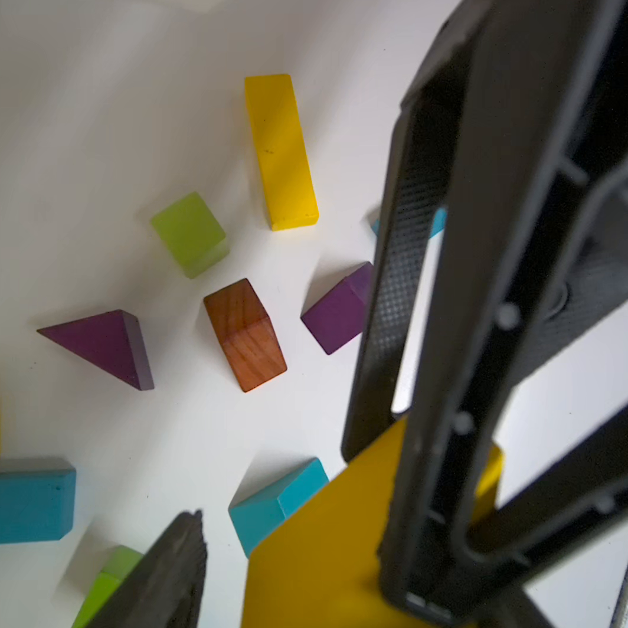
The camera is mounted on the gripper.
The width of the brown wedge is 3 centimetres.
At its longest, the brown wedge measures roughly 6 centimetres.
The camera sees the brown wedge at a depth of 21 centimetres.
